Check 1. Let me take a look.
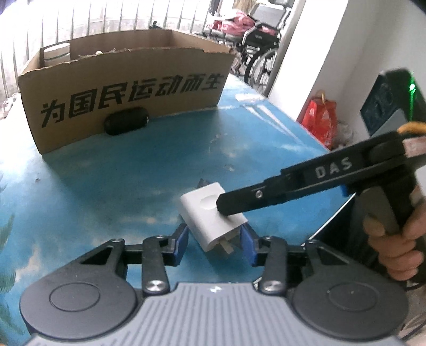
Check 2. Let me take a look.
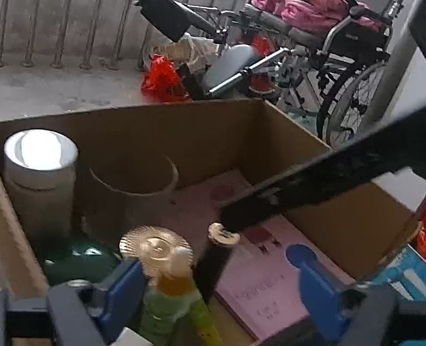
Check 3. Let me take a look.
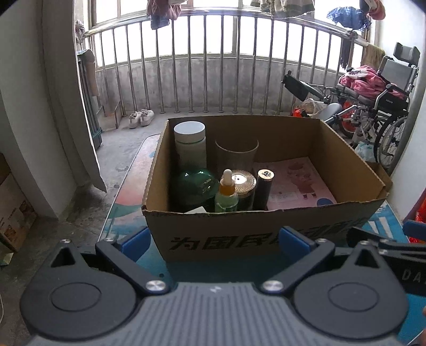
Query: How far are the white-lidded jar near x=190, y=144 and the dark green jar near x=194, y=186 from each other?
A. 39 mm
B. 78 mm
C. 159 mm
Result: B.
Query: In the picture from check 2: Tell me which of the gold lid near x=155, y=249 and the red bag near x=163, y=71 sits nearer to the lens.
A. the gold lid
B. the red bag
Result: A.
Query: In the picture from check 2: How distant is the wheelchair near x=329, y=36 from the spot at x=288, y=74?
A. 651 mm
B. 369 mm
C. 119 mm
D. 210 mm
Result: D.
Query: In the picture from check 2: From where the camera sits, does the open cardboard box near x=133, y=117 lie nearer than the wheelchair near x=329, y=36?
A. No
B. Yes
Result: B.
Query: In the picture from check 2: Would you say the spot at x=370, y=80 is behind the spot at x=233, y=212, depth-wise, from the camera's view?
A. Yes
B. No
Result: A.
